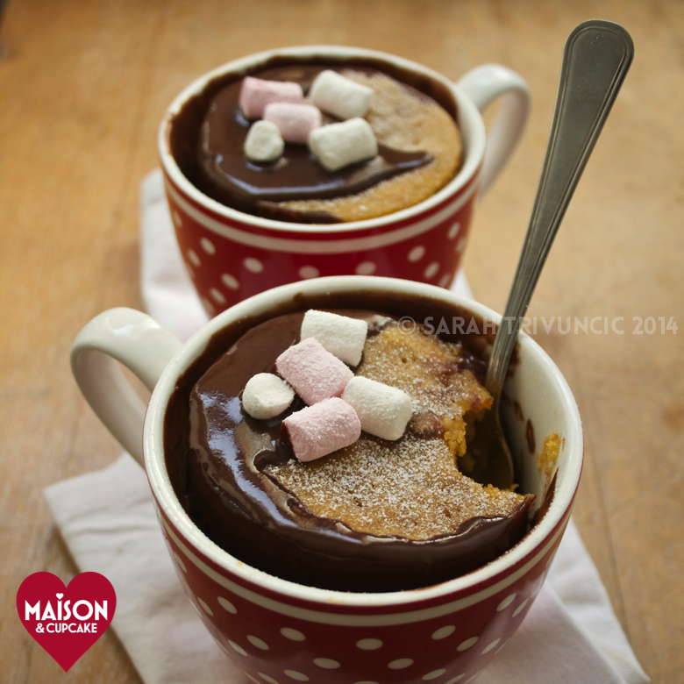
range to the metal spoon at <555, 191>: 27 cm
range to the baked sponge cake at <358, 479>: 25 cm
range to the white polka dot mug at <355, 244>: 31 cm
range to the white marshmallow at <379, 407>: 26 cm
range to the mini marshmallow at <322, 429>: 25 cm
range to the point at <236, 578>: 23 cm
